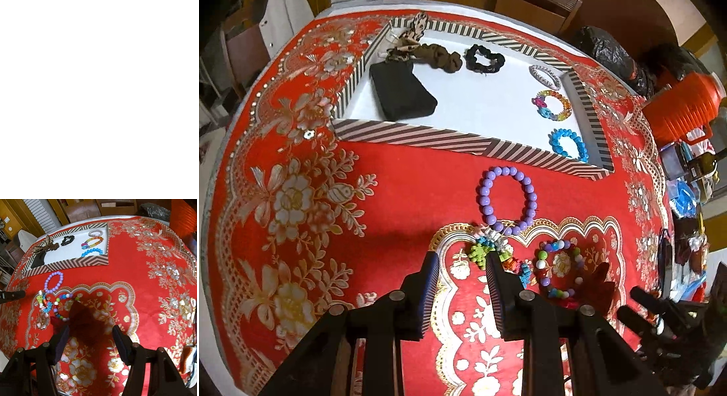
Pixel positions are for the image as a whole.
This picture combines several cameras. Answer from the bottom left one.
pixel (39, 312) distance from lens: 8.2 inches
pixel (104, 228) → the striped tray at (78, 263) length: 9.1 inches
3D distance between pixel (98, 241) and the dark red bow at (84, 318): 10.2 inches
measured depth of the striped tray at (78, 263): 8.9 inches
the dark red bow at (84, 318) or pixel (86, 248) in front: The dark red bow at (84, 318)
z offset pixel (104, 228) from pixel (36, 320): 4.3 inches
